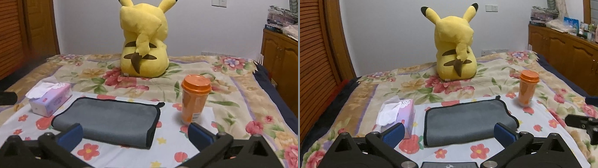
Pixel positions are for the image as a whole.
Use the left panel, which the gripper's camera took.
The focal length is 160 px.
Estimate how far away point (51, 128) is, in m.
0.427
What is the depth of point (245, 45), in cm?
144.9
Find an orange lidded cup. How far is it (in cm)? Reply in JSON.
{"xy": [194, 98], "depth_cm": 38.6}
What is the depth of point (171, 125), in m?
0.444
